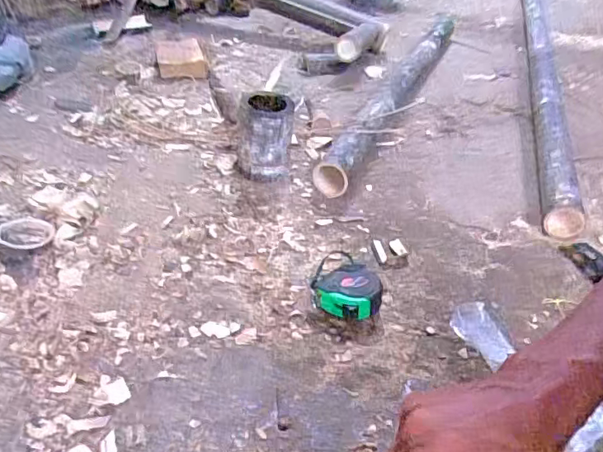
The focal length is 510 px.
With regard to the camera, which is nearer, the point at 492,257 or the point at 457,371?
the point at 457,371

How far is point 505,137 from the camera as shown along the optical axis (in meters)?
1.13

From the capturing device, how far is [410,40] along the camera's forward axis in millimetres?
1562

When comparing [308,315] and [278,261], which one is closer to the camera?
[308,315]

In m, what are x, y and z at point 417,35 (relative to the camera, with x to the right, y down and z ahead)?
(0.364, -0.594, 1.598)

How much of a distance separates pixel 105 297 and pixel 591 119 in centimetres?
117.8

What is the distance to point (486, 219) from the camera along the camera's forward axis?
0.90 metres

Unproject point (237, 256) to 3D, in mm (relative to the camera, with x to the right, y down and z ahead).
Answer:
(-97, 45, 773)

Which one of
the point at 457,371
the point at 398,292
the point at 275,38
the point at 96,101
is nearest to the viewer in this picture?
the point at 457,371

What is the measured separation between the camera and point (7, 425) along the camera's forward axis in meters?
0.53

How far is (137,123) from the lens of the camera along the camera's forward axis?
105.9cm

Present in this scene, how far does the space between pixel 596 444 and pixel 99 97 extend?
1.09 m

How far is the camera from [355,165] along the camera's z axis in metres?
0.94

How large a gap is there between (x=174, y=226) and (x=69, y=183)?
22.2 centimetres

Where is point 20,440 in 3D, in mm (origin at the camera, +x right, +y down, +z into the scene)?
(-283, 216, 521)

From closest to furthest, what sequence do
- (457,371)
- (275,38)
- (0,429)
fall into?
(0,429)
(457,371)
(275,38)

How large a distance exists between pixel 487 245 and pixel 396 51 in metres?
0.87

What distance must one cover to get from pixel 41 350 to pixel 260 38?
1.20 metres

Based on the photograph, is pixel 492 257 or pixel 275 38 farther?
pixel 275 38

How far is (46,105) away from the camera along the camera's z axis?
107.9 centimetres

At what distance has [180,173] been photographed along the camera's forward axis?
92.2 centimetres

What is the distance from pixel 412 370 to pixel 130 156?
64.6 cm

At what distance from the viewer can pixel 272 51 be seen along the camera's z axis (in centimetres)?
148.3
